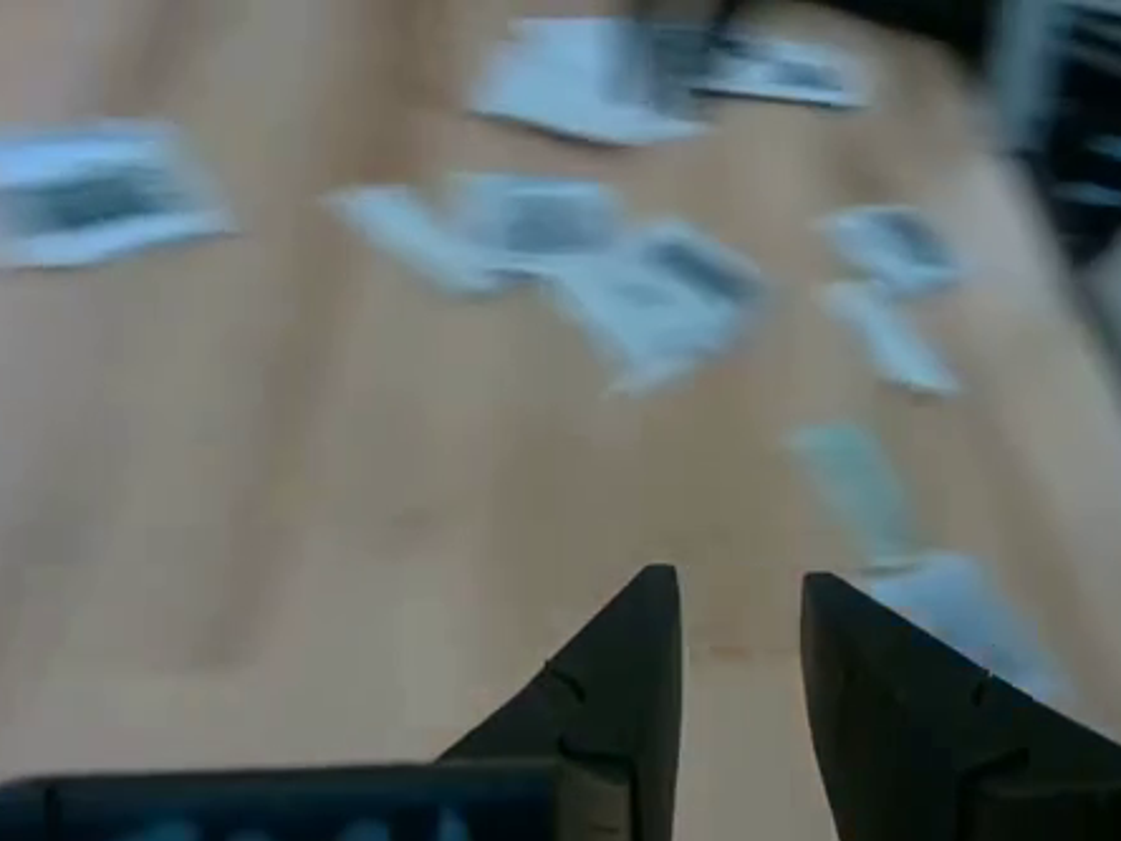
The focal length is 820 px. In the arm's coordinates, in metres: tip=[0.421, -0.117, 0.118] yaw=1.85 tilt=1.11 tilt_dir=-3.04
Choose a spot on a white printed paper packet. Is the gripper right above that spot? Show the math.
White printed paper packet: pixel (94, 193)
Going straight down, the gripper lands at: (571, 838)
Gap right in the image ≈ -0.162 m
Gap up in the image ≈ 0.160 m
Image right, in the arm's axes = (cos(yaw), sin(yaw)) = (cos(1.85), sin(1.85)) = (-0.276, 0.961)
Image up, in the arm's axes = (-sin(yaw), cos(yaw)) = (-0.961, -0.276)
Move = gap right × image right + gap up × image up = -0.162 × (-0.276, 0.961) + 0.160 × (-0.961, -0.276) = (-0.109, -0.200) m
Target = tip + move = (0.421, -0.117) + (-0.109, -0.200) = (0.312, -0.317) m
Distance to move = √((-0.109)² + (-0.200)²) = 0.228 m
Lined up (within 0.02 m)? 0.228 ≥ 0.02, so no
